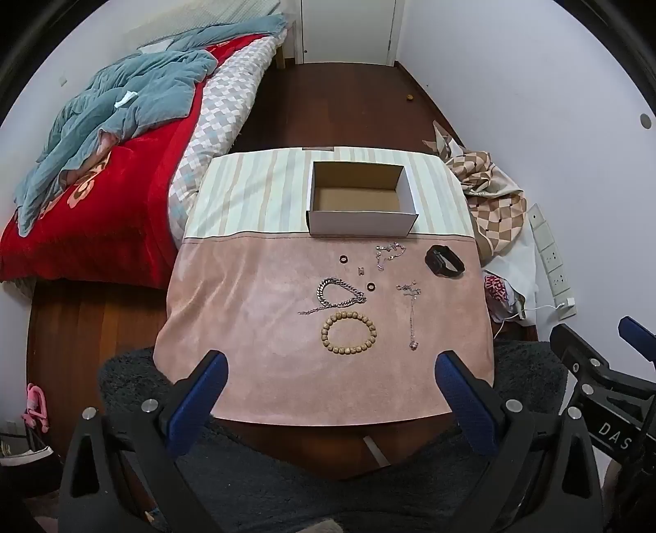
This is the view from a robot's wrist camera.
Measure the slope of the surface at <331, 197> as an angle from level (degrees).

1

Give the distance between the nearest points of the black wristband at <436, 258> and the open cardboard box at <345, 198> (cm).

4.6

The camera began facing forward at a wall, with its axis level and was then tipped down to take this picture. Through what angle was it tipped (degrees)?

65

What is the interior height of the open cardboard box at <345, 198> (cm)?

6.6

